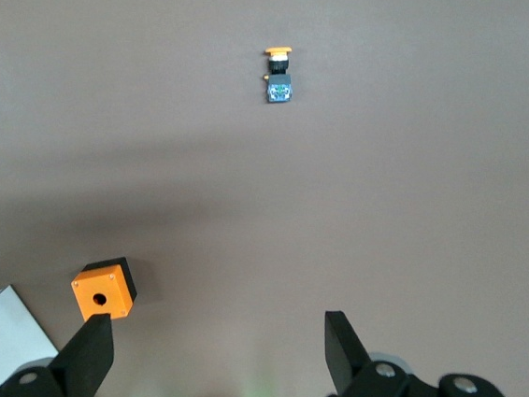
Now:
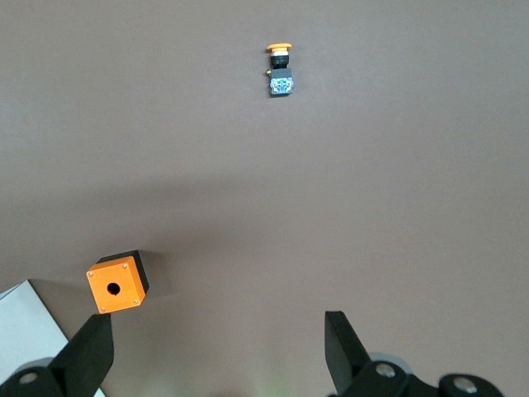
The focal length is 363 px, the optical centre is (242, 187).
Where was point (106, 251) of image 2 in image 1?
[91, 258]
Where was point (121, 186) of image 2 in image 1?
[107, 192]
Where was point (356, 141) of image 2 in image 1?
[355, 151]
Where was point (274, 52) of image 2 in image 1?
[272, 56]
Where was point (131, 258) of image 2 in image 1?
[118, 267]
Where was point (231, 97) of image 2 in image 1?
[225, 102]
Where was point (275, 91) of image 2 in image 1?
[272, 98]
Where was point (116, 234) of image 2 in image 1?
[102, 241]
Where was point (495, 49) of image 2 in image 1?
[505, 59]
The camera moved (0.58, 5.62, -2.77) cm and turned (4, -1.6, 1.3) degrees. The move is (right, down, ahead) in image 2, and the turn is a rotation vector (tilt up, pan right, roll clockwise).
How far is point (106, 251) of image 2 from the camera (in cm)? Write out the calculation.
In image 1: (91, 258)
Lens distortion: small
Without the rotation = (91, 258) rotated by (-4, 1.6, -1.3) degrees = (102, 287)
Disparity in y = 287 − 251 = 36 px
Pixels from centre = 287 − 187 = 100 px
Depth = (focal length × move down − pixels from centre × move ahead) / disparity = (363 × 5.62 − 100 × (-2.77)) / 36 = (2040.06 − (-277)) / 36 = 2317.06 / 36 = 64.4 cm
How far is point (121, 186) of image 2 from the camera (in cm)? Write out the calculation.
In image 1: (107, 192)
Lens distortion: small
Without the rotation = (107, 192) rotated by (-4, 1.6, -1.3) degrees = (118, 220)
Disparity in y = 220 − 186 = 34 px
Pixels from centre = 220 − 187 = 33 px
Depth = (focal length × move down − pixels from centre × move ahead) / disparity = (363 × 5.62 − 33 × (-2.77)) / 34 = (2040.06 − (-91.41)) / 34 = 2131.47 / 34 = 62.7 cm
